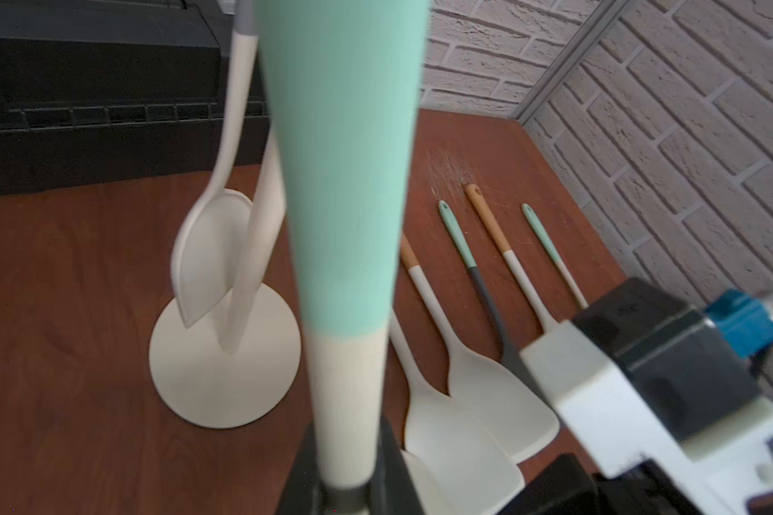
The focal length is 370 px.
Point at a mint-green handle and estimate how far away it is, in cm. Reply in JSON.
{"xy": [442, 206], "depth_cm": 57.3}
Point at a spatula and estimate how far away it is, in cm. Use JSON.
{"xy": [487, 389], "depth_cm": 41.1}
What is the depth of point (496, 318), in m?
0.487
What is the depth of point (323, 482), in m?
0.068
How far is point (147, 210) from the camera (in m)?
0.413
